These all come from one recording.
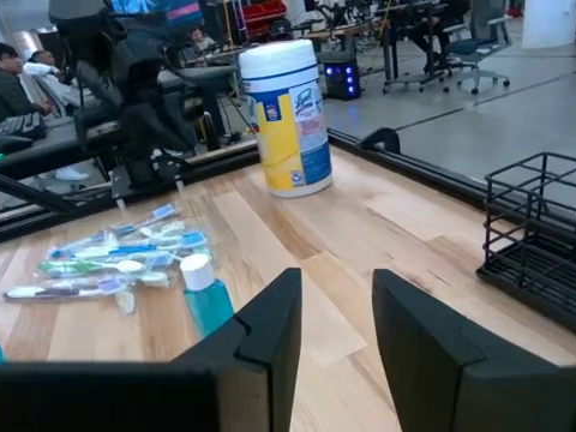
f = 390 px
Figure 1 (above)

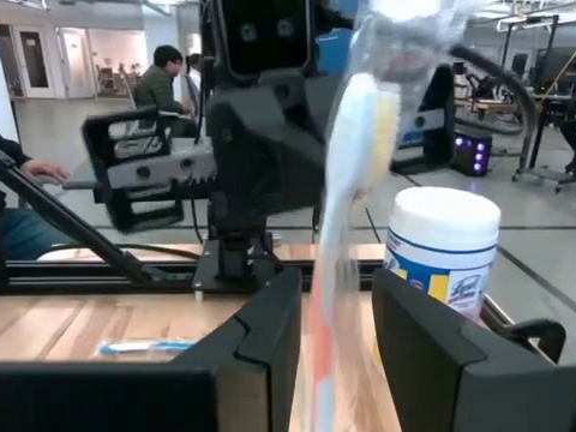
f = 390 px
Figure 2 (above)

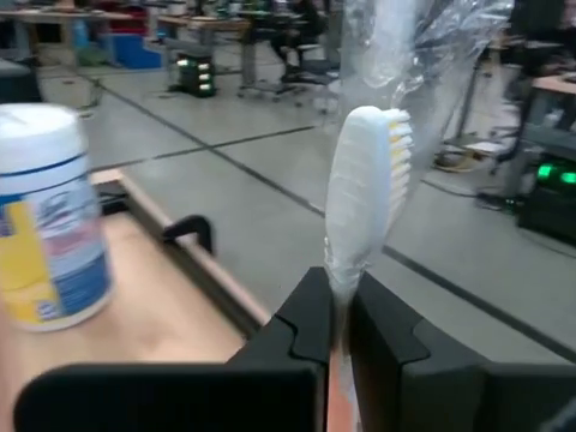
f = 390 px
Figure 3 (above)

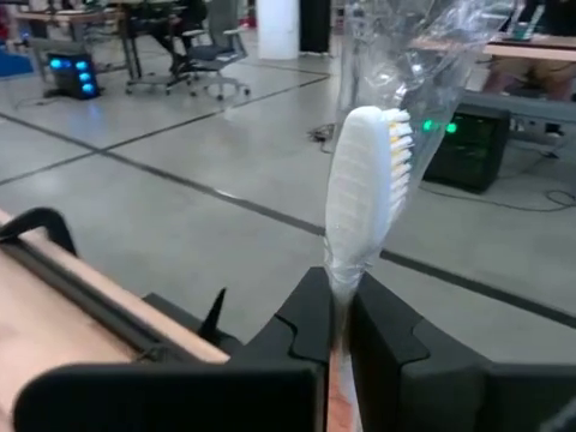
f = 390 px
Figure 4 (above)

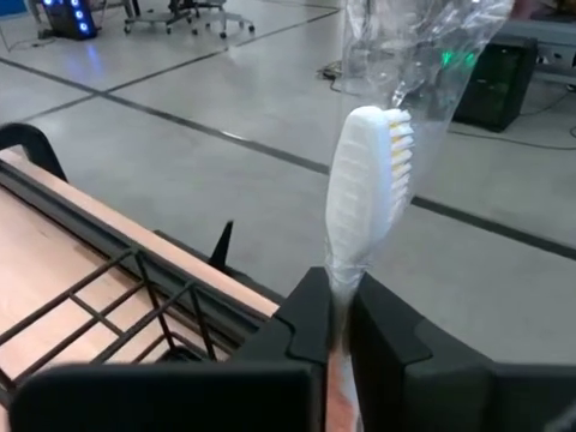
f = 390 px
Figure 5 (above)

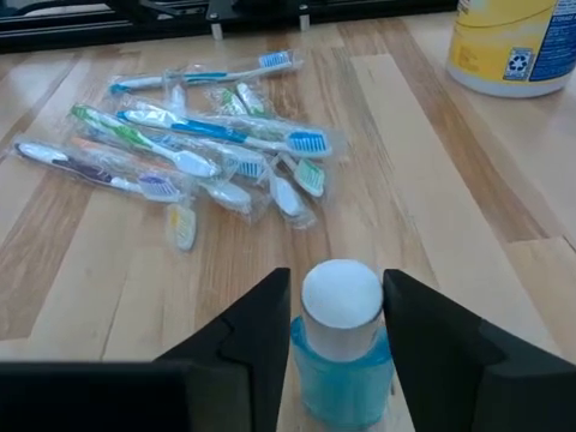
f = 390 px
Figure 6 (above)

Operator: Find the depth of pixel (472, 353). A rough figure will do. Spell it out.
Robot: Six centimetres
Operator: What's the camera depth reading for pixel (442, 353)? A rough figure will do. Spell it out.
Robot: Seven centimetres
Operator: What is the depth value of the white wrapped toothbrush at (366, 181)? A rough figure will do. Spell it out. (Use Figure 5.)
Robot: Eight centimetres
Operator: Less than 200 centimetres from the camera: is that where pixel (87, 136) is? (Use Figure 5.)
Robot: No
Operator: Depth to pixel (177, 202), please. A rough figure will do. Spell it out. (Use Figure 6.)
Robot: Twenty-five centimetres
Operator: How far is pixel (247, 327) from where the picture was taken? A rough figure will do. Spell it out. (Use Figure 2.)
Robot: Seven centimetres
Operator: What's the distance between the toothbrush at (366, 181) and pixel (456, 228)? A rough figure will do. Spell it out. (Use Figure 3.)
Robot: Two hundred forty-seven centimetres
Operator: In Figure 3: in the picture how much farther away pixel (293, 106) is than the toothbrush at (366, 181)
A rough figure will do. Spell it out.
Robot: Four hundred fifty-one centimetres
